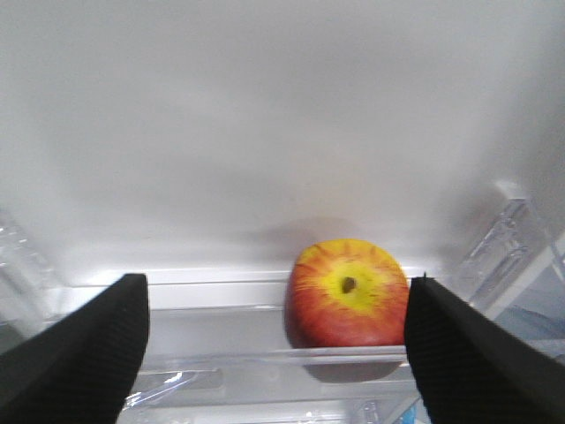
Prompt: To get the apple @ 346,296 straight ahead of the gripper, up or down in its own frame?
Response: down

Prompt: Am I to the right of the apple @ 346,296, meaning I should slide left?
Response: no

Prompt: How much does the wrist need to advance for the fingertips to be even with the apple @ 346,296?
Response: 8.5 cm

